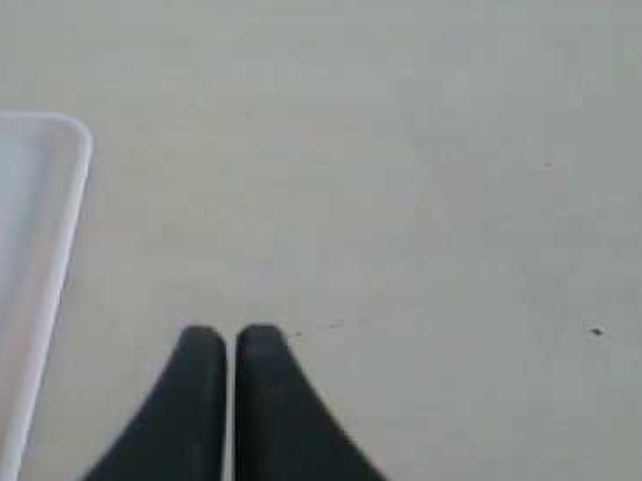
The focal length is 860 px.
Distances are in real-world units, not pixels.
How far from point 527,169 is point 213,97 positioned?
175 mm

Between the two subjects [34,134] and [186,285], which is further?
[34,134]

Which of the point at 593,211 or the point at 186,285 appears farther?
the point at 593,211

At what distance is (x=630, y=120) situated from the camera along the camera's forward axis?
0.496 meters

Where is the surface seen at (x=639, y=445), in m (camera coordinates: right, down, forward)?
(0.114, 0.072, 0.335)

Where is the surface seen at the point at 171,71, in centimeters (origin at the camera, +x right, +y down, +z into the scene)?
(-8.9, -10.1, 50.3)

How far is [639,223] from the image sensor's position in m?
0.429

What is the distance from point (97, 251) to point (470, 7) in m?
0.333

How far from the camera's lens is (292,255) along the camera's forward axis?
0.391 metres

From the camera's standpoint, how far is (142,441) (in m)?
0.086

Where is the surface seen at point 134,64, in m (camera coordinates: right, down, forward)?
(-0.112, -0.106, 0.507)

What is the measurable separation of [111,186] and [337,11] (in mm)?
232

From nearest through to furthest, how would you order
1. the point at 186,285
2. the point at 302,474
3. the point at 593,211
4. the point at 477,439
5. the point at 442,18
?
the point at 302,474 → the point at 477,439 → the point at 186,285 → the point at 593,211 → the point at 442,18

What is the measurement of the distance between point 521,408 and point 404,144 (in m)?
0.168

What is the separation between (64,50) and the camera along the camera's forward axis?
0.514 metres

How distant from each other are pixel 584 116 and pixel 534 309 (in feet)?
0.530

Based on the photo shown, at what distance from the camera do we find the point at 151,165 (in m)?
0.434

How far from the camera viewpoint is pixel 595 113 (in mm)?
499

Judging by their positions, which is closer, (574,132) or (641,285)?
(641,285)

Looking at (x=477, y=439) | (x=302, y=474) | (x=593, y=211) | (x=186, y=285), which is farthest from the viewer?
(x=593, y=211)

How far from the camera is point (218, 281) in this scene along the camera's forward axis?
0.376 meters

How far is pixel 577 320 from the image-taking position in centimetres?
37.7

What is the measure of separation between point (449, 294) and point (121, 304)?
5.51 inches
